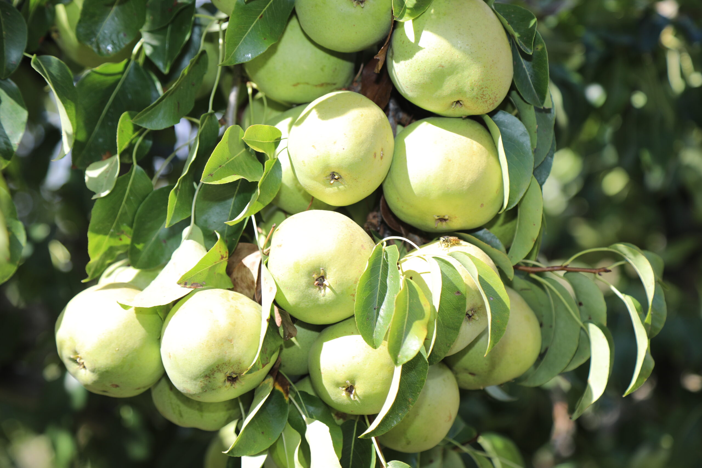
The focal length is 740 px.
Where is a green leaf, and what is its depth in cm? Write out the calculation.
Location: (114, 220)
Edge pixels: (86, 280), (139, 167)
Apparent size = sqrt((139 - 86)^2 + (280 - 167)^2) = 125 px
Physical size ≈ 7.6 cm
Distance = focal length * physical size / apparent size = 740 * 7.6 / 125 = 45.0 cm
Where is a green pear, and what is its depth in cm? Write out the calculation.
Location: (444, 176)
Edge pixels: (385, 178), (501, 174)
Apparent size = sqrt((501 - 385)^2 + (178 - 174)^2) = 116 px
Physical size ≈ 6.4 cm
Distance = focal length * physical size / apparent size = 740 * 6.4 / 116 = 40.8 cm
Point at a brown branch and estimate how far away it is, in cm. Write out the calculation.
Location: (562, 269)
Edge pixels: (514, 268), (611, 270)
Apparent size = sqrt((611 - 514)^2 + (270 - 268)^2) = 97 px
Physical size ≈ 5.9 cm
Distance = focal length * physical size / apparent size = 740 * 5.9 / 97 = 45.0 cm
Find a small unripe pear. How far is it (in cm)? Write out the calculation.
Location: (110, 342)
Edge pixels: (78, 294), (142, 391)
Apparent size = sqrt((142 - 78)^2 + (391 - 294)^2) = 116 px
Physical size ≈ 6.3 cm
Distance = focal length * physical size / apparent size = 740 * 6.3 / 116 = 40.2 cm
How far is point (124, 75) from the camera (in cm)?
47.9
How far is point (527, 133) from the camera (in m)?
0.42
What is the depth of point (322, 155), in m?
0.39
